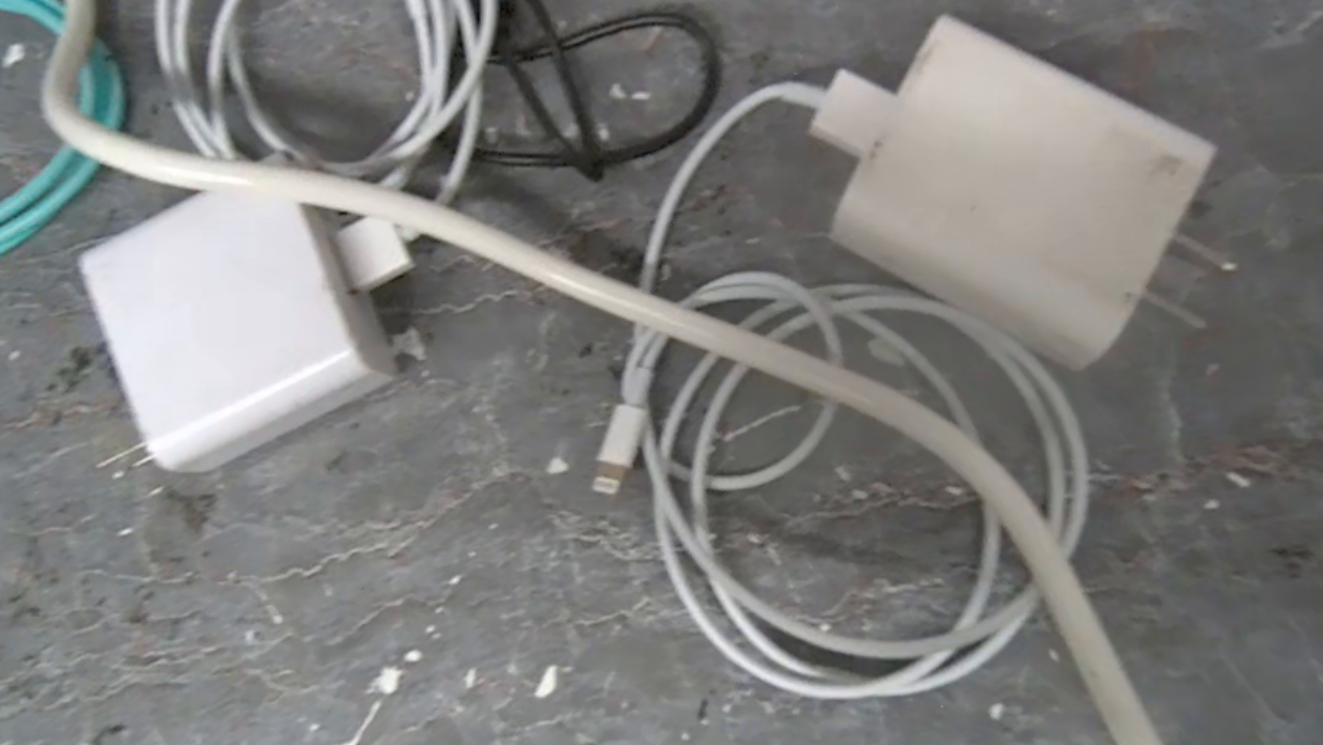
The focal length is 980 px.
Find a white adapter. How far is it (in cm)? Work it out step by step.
Location: (1022, 190)
Edge pixels: (830, 91), (1157, 266)
Size in pixels = √((1157 − 830)² + (266 − 91)²) = 371 px
Physical size ≈ 7.3 cm
Distance from the camera = focal length × physical size / size in pixels = 980 × 7.3 / 371 = 19.3 cm
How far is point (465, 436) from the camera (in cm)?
22.9
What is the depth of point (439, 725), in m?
0.221
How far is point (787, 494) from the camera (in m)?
0.216
